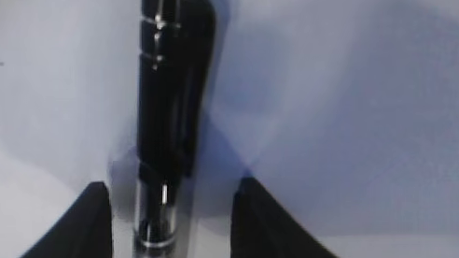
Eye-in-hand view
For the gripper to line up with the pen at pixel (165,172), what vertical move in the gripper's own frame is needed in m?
0.013 m up
